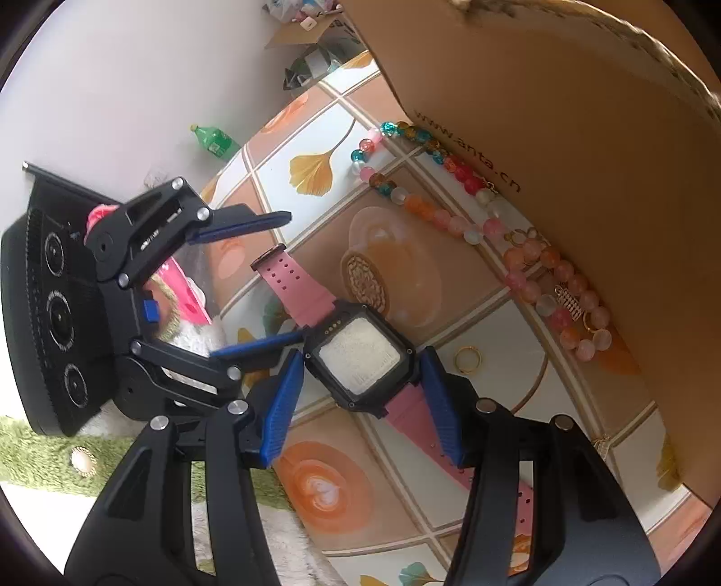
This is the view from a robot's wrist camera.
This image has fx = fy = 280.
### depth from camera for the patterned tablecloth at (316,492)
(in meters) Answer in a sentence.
Relative to the camera, the patterned tablecloth at (316,492) sits at a depth of 0.14 meters.

